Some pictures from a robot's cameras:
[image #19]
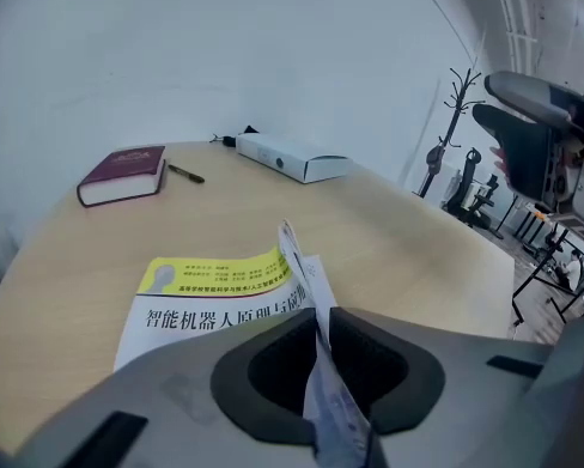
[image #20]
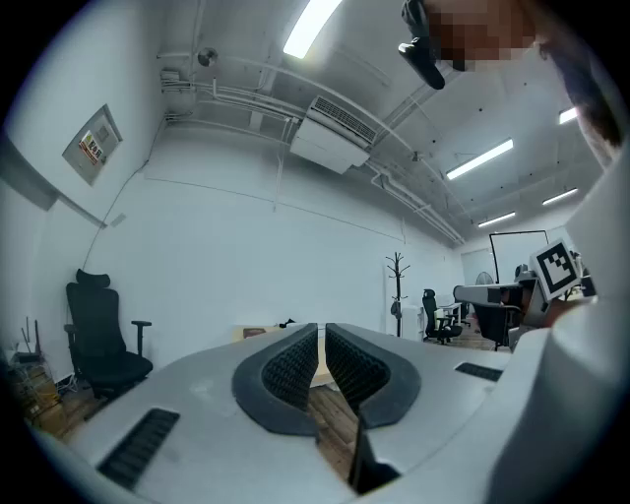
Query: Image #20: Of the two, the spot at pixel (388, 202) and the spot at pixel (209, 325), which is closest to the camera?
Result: The spot at pixel (209, 325).
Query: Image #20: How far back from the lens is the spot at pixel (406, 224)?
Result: 299.8 centimeters.
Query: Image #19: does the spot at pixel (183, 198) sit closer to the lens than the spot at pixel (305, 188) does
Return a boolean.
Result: True
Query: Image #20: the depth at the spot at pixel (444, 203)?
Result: 360.0 centimeters.
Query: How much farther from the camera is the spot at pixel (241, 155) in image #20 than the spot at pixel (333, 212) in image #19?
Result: 121.3 centimeters.
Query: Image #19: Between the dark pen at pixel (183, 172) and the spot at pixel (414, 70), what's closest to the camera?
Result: The dark pen at pixel (183, 172).
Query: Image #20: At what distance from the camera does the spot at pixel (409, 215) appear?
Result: 324.3 centimeters.
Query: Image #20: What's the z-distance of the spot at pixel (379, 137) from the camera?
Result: 187.9 centimeters.
